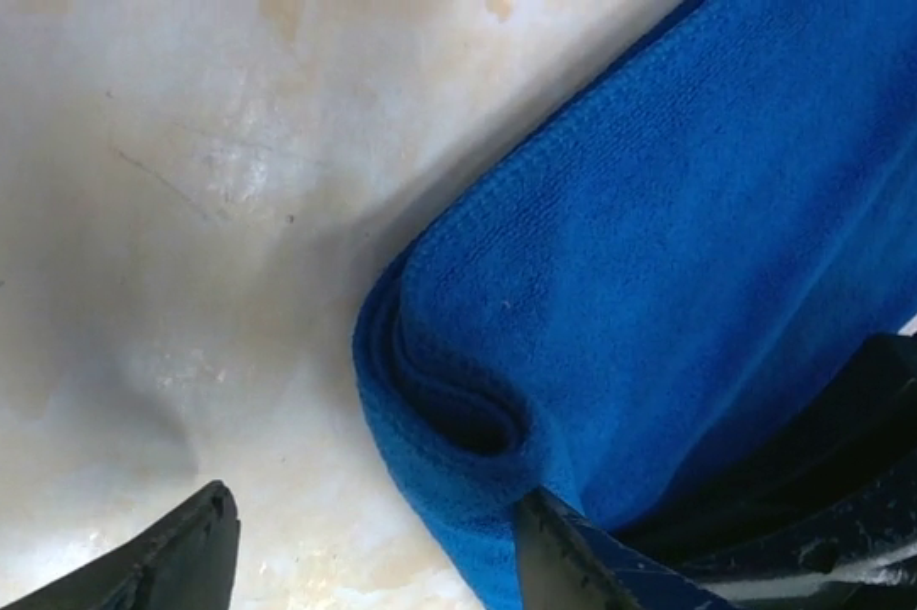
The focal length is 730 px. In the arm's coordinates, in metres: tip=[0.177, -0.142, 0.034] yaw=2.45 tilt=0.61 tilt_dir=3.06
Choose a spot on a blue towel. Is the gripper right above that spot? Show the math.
Blue towel: pixel (722, 224)
Going straight down, the gripper lands at: (313, 436)
Gap right in the picture ≈ 0.108 m
Gap up in the picture ≈ 0.039 m
Picture right, in the arm's axes = (cos(yaw), sin(yaw)) = (cos(2.45), sin(2.45)) = (-0.770, 0.638)
Picture up, in the arm's axes = (-sin(yaw), cos(yaw)) = (-0.638, -0.770)
Move = gap right × picture right + gap up × picture up = 0.108 × (-0.770, 0.638) + 0.039 × (-0.638, -0.770) = (-0.108, 0.039) m
Target = tip + move = (0.177, -0.142) + (-0.108, 0.039) = (0.069, -0.103) m
Distance to move = √((-0.108)² + 0.039²) = 0.115 m
Lined up (within 0.02 m)? 0.115 ≥ 0.02, so no
